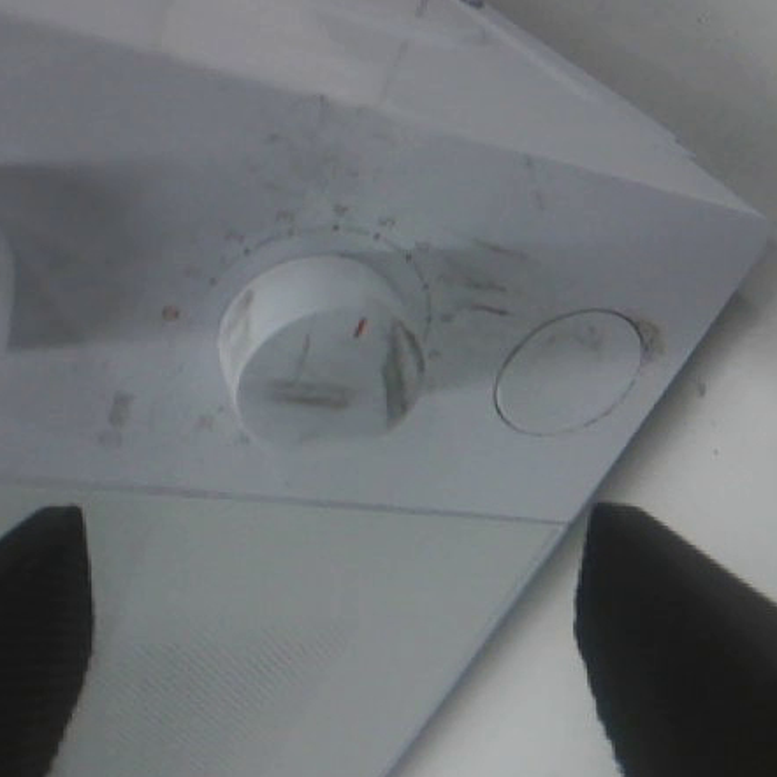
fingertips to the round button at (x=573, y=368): 9.5 cm
